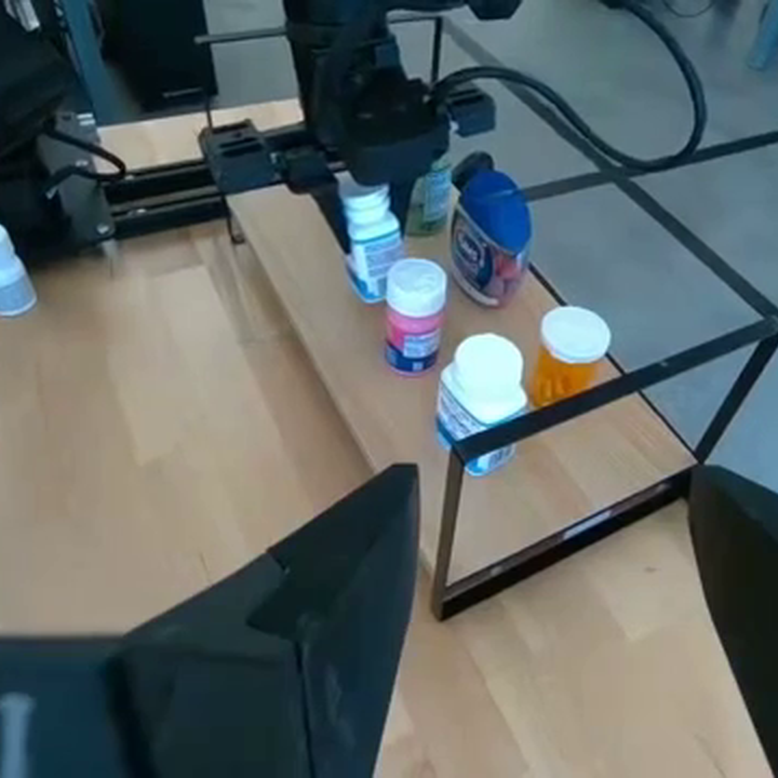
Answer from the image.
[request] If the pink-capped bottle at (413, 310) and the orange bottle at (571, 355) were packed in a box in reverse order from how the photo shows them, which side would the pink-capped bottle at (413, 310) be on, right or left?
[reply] right
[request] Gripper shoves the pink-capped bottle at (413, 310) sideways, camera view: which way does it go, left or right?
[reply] left
